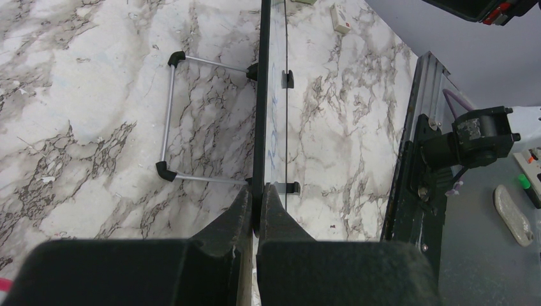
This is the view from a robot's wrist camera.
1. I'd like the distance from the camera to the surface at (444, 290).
about 0.47 m
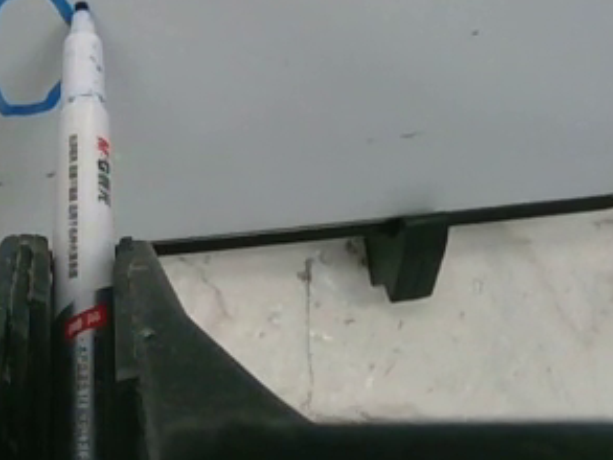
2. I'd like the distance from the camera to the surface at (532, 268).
about 0.31 m
